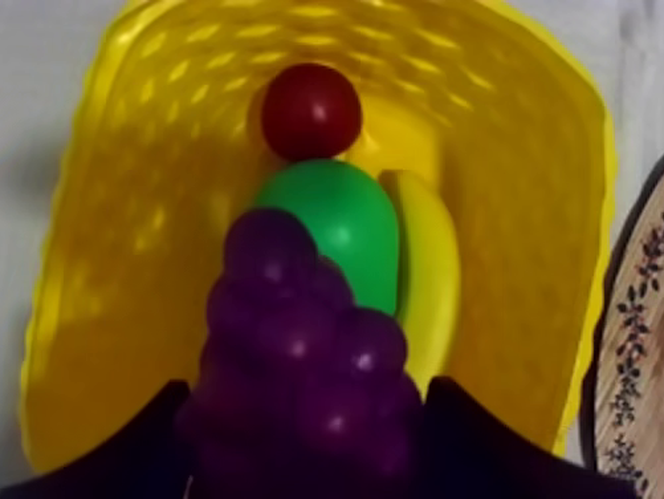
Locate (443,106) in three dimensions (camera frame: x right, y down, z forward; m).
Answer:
(0.057, -0.072, 0.248)

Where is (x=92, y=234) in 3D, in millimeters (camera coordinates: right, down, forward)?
(-99, -6, 196)

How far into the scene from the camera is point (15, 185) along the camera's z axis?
283 millimetres

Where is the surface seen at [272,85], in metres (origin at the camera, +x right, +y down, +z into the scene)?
(-0.029, -0.081, 0.244)

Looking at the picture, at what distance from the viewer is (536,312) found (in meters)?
0.19

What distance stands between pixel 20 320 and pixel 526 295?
0.950 ft

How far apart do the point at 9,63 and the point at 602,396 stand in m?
0.45

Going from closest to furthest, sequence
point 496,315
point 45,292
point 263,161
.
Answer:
point 45,292 → point 496,315 → point 263,161

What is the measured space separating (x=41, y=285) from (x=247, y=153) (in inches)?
5.05

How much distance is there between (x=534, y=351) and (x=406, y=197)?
0.336ft

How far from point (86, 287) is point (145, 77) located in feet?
0.31

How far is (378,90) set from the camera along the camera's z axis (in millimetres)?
268

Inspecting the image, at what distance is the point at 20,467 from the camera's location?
276mm

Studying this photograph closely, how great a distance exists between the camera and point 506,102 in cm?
21.2

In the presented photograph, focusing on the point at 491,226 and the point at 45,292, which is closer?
the point at 45,292

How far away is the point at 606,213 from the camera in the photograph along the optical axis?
166 mm

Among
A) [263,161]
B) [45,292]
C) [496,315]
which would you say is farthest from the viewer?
[263,161]

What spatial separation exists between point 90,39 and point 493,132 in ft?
0.83

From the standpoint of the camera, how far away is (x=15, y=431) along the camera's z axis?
0.28 meters

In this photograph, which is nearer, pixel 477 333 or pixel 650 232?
pixel 477 333

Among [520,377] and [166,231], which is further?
[166,231]

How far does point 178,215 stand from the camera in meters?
0.25

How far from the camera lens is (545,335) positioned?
0.18 m
